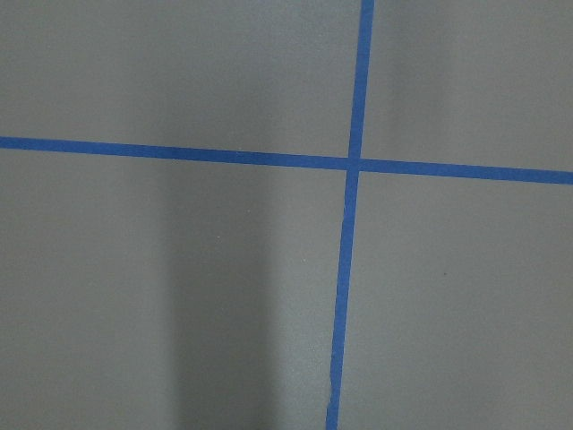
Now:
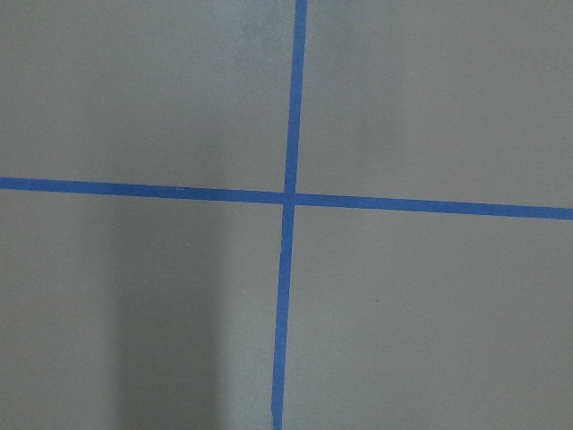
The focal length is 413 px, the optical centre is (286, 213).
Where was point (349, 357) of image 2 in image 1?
[411, 330]
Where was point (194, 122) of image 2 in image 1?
[254, 82]
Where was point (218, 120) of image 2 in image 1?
[279, 80]
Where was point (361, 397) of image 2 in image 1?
[422, 370]
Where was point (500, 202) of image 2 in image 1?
out of view
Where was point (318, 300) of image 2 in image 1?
[381, 271]
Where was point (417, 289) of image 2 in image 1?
[489, 263]
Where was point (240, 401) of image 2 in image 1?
[299, 367]
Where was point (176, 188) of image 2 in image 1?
[236, 153]
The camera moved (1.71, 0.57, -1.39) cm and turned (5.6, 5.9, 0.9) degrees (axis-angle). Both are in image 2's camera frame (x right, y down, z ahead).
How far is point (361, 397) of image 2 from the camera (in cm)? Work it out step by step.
Same point in image 1: (422, 370)
Lens distortion: small
With the camera's turn undone = (422, 370) rotated by (-5.6, -5.9, -0.9) degrees = (384, 411)
Disparity in x = 384 - 361 = 23 px
Pixels from centre = 384 - 286 = 98 px
Depth = (focal length * move right - pixels from centre * move ahead) / disparity = (413 * 1.71 - 98 * (-1.39)) / 23 = (706.23 - (-136.22)) / 23 = 842.45 / 23 = 36.6 cm
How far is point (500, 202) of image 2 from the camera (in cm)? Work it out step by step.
Same point in image 1: out of view, so can't triangulate
Depth ≈ 37.0 cm
